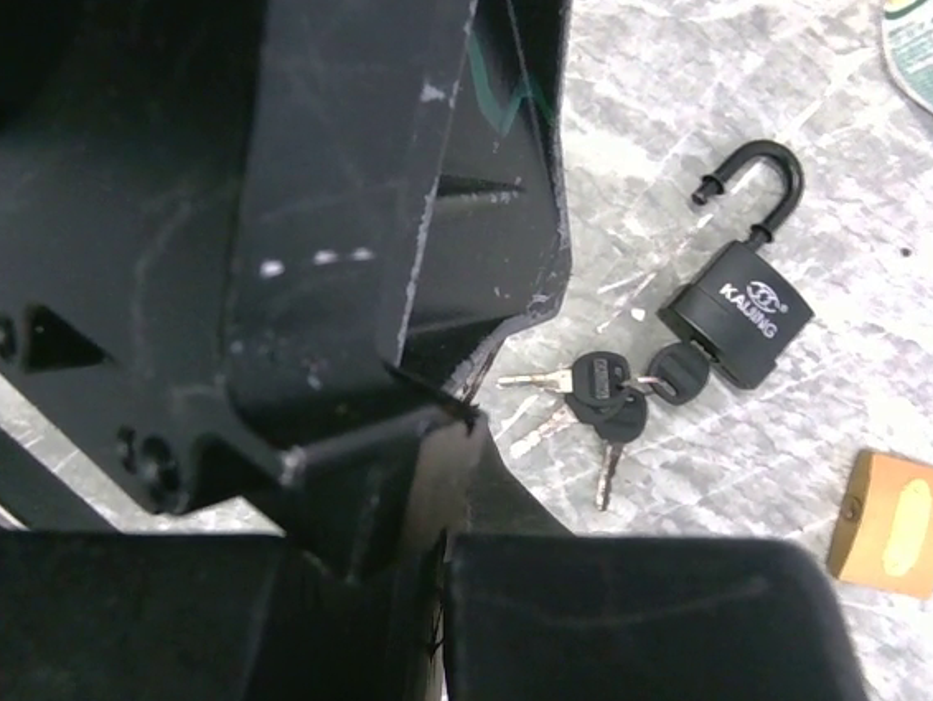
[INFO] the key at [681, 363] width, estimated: 29 mm.
